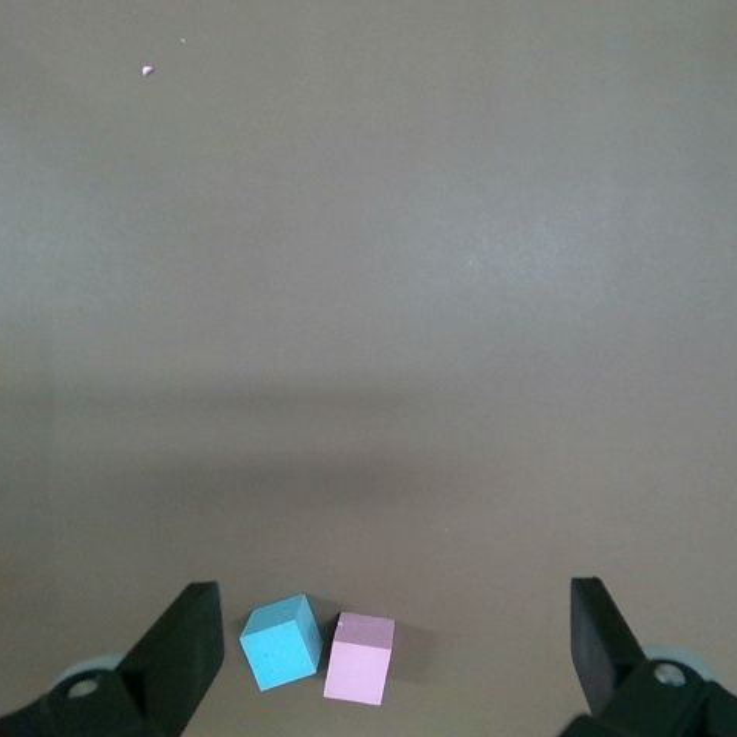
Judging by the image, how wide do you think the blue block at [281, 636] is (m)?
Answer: 0.073 m
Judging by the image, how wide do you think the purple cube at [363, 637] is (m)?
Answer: 0.057 m
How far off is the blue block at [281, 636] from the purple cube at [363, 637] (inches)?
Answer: 3.2 in
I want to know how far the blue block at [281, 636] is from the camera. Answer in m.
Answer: 0.585 m
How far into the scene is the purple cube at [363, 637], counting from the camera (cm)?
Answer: 60.3 cm
